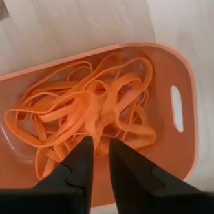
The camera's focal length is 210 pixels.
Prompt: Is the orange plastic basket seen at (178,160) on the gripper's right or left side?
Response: right

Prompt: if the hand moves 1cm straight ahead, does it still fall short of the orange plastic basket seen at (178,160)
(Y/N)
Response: Y.

